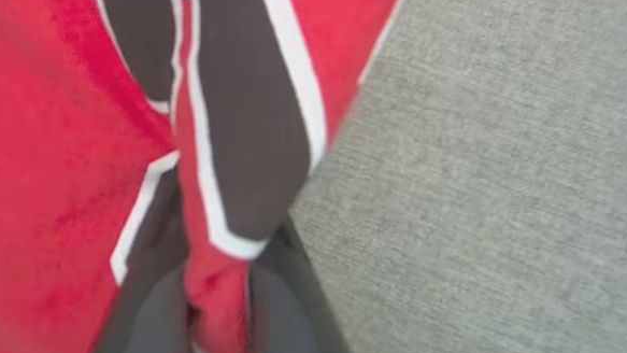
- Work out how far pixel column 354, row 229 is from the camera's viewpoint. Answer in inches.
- around 6.4 inches
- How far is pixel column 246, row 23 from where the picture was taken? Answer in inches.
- around 2.6 inches
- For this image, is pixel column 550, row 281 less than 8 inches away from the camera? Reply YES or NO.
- YES
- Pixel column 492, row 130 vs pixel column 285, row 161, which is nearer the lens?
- pixel column 285, row 161
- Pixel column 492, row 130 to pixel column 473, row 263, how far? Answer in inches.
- around 1.5 inches
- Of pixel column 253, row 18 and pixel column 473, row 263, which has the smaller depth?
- pixel column 253, row 18
